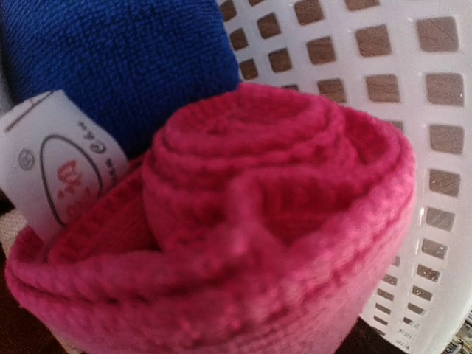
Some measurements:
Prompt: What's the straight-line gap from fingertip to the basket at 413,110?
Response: 92 millimeters

